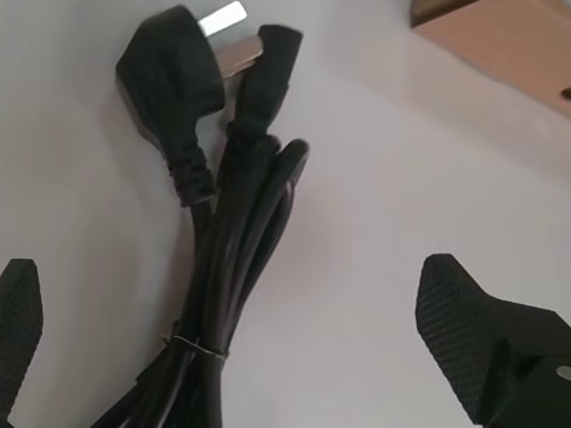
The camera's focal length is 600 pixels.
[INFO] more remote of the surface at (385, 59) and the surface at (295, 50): the surface at (385, 59)
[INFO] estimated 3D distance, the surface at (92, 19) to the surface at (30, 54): 24 mm
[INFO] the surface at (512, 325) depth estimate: 124 mm
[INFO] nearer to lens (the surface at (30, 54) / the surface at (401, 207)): the surface at (30, 54)
